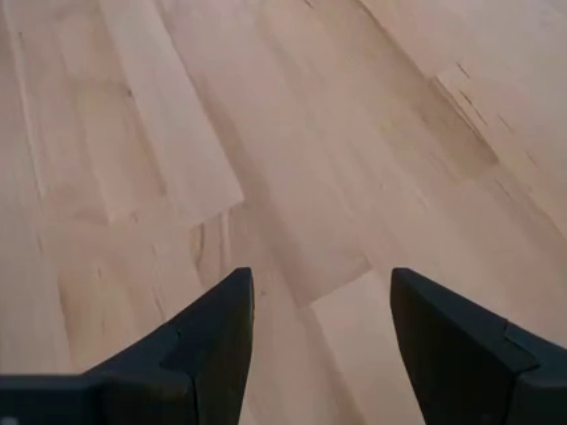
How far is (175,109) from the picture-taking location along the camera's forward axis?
1.041 feet

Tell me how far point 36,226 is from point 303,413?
22.8 cm

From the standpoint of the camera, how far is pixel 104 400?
3.5cm

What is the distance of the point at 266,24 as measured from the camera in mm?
327

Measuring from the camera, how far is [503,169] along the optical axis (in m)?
0.238

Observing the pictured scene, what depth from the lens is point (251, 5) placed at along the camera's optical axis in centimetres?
33.9

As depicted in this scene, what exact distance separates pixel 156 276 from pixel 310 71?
172mm

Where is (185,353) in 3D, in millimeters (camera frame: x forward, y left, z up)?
(63, 14, -21)

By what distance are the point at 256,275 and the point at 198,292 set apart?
0.037 m

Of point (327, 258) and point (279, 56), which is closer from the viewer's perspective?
point (327, 258)

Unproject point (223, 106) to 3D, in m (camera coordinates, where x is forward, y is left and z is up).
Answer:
(0.307, 0.042, 0.075)

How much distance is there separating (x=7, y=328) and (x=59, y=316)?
3.9 centimetres

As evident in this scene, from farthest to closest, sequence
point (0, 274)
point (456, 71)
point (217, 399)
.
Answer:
point (0, 274), point (456, 71), point (217, 399)

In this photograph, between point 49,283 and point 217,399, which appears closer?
point 217,399

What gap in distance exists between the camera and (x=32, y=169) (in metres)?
0.333

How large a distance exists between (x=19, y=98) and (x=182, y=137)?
17.5 cm

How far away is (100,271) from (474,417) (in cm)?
25.9

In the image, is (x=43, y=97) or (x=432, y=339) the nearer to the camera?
(x=432, y=339)

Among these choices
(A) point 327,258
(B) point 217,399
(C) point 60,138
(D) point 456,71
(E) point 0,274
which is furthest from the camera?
(C) point 60,138

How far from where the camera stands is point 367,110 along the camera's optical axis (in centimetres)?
27.5

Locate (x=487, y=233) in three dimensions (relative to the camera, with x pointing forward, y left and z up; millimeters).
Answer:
(228, -109, -11)

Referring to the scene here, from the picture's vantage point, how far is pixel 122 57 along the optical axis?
355mm

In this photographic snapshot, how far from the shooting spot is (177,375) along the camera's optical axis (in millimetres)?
57
